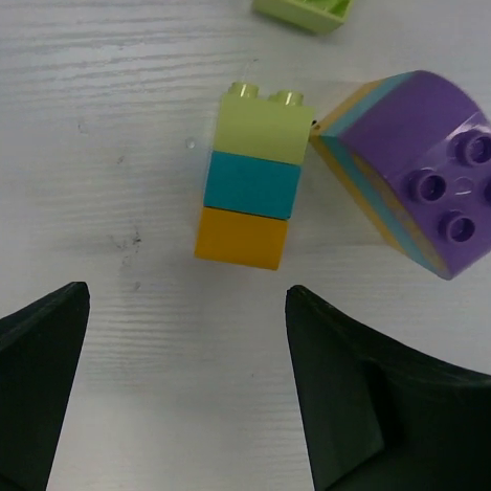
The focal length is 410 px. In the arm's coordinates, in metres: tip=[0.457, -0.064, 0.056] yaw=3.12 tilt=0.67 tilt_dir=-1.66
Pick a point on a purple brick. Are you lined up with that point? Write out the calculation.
Purple brick: at (427, 137)
Where the gripper would land if it went straight down: (183, 267)
Error right in the image ≈ 0.068 m
Error up in the image ≈ 0.054 m
Image right, in the arm's axes = (cos(yaw), sin(yaw)) = (cos(3.12), sin(3.12)) = (-1.000, 0.022)
Image up, in the arm's axes = (-sin(yaw), cos(yaw)) = (-0.022, -1.000)
Move = error right × image right + error up × image up = 0.068 × (-1.000, 0.022) + 0.054 × (-0.022, -1.000) = (-0.069, -0.053) m
New position = tip + move = (0.457, -0.064) + (-0.069, -0.053) = (0.388, -0.117) m
Length of the move = √((-0.069)² + (-0.053)²) = 0.087 m
Lined up (within 0.02 m)? 0.087 ≥ 0.02, so no
